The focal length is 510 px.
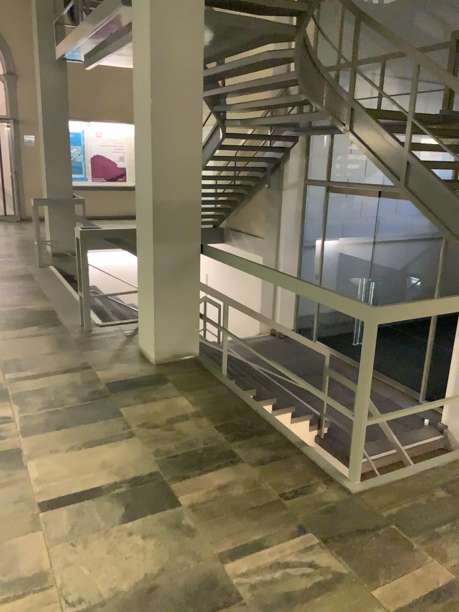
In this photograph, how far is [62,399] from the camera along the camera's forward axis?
3.21 meters

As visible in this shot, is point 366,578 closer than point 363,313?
Yes

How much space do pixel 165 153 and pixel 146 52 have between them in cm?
62

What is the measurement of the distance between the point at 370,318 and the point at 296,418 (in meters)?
0.80

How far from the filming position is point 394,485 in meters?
2.45

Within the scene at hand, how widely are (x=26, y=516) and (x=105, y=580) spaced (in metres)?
0.52

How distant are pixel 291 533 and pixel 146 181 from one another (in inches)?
93.5

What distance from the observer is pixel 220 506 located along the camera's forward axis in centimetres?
226

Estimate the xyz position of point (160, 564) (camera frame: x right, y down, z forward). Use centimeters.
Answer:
(-26, 101, 194)

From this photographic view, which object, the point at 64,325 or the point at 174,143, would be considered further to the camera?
the point at 64,325

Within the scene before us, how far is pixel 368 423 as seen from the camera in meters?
2.47

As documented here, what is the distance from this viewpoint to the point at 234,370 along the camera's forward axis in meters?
3.52

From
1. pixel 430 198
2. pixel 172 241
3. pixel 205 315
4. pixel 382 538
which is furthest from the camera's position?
pixel 430 198

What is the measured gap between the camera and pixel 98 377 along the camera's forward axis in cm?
356

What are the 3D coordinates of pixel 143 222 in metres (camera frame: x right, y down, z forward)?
(-0.59, -0.53, 3.53)

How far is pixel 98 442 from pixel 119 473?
322mm

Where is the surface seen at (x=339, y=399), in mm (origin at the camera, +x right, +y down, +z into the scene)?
(568, 511, 2602)

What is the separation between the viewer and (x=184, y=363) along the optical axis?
12.7ft

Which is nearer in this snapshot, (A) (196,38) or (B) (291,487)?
(B) (291,487)

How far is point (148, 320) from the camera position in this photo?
3721 mm

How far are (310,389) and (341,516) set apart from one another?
698 millimetres

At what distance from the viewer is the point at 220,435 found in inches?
113

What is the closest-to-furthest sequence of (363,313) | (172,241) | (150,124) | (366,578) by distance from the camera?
(366,578), (363,313), (150,124), (172,241)
